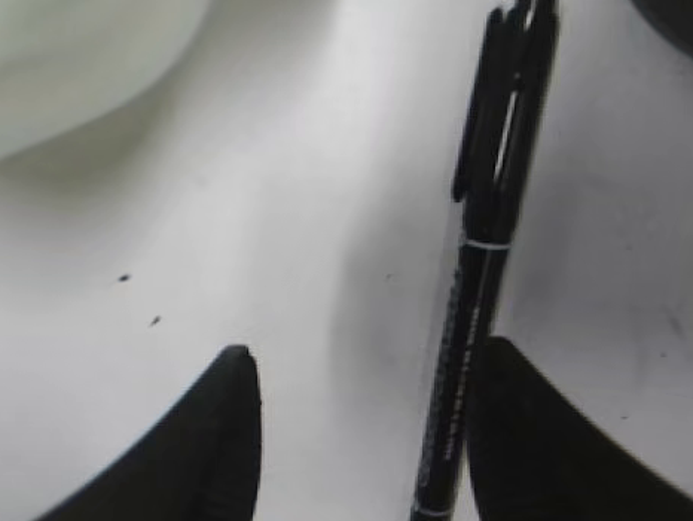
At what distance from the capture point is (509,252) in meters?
0.156

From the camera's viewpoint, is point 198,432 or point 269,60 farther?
point 269,60

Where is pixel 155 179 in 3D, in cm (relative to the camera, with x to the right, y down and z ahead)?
(-4.3, -1.8, 16.5)

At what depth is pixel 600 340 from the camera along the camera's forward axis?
0.157 metres

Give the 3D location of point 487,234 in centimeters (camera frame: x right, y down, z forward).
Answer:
(3.0, -0.6, 15.5)

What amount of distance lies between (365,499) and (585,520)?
11.1 centimetres

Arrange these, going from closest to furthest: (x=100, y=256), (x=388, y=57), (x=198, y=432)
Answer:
(x=198, y=432)
(x=388, y=57)
(x=100, y=256)

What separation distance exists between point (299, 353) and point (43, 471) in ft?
0.245

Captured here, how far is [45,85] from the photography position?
0.164 metres

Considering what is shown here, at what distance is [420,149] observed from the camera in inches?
6.04

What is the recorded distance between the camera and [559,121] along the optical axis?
0.147 metres

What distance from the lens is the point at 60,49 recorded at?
16.3cm

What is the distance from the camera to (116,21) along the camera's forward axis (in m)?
0.159

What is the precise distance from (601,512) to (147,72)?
129mm

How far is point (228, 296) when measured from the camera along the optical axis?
16.9 centimetres

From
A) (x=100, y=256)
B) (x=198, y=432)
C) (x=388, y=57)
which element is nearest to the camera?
(x=198, y=432)

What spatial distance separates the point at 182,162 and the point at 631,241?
98 mm

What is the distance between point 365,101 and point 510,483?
8.7 cm

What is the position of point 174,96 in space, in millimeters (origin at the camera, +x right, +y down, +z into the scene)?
(-37, -36, 160)

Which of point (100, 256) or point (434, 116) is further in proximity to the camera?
point (100, 256)

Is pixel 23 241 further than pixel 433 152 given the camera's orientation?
Yes

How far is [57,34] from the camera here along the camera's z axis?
0.163 m
